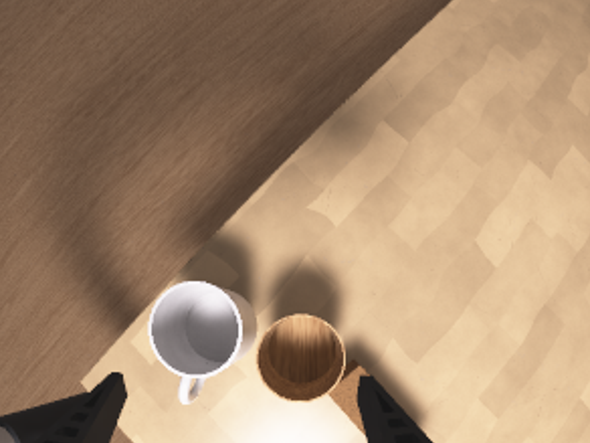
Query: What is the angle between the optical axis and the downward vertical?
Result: 14°.
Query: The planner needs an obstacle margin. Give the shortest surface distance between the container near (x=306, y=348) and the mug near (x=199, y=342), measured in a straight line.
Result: 1.4 centimeters.
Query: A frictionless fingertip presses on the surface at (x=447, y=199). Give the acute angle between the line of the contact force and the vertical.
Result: 0°.
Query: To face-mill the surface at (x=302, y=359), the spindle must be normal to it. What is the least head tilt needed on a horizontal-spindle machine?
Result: 90°.
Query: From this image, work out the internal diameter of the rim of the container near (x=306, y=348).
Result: 7.4 centimeters.
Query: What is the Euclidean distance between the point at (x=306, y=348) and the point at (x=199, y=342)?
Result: 12.0 centimeters.
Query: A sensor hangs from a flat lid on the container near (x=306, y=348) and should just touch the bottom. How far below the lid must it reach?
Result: 9.2 centimeters.
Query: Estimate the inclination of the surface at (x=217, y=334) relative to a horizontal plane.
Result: 0°.
